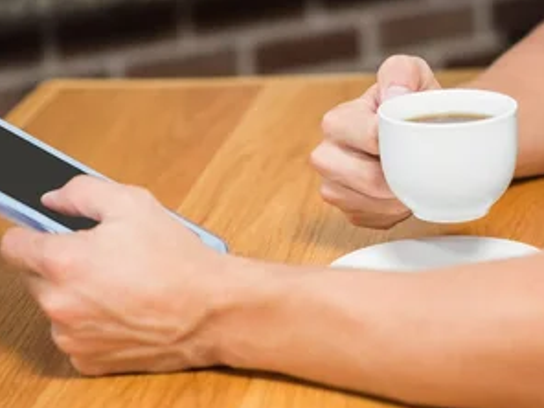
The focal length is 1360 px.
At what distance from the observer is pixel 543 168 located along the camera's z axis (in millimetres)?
1042

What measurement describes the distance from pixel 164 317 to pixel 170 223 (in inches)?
2.3

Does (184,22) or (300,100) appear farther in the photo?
(184,22)

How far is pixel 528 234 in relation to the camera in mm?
936

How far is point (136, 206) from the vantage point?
0.80 metres

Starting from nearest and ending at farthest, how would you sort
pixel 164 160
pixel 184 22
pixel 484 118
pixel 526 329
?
pixel 526 329
pixel 484 118
pixel 164 160
pixel 184 22

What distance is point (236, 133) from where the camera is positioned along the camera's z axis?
1186mm

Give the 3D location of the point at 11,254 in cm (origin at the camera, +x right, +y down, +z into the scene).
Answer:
(-15, 3, 80)

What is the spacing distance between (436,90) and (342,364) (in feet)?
0.74

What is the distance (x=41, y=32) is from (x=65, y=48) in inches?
1.8

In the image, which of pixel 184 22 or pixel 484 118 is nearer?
pixel 484 118

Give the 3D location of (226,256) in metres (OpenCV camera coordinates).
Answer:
(-0.03, 0.03, 0.80)

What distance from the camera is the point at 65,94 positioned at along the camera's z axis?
4.38 feet

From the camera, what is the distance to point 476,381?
0.71m

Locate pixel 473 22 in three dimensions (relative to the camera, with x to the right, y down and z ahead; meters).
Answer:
(0.33, -0.30, 2.23)

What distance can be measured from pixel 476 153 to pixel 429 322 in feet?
0.44

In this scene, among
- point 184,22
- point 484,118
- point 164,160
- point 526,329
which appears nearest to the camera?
point 526,329

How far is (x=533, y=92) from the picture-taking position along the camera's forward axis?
1082mm

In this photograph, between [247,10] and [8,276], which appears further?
[247,10]

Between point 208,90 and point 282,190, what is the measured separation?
0.93ft

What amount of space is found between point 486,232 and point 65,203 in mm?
301

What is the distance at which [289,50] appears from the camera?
6.93ft

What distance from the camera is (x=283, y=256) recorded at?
0.93 meters
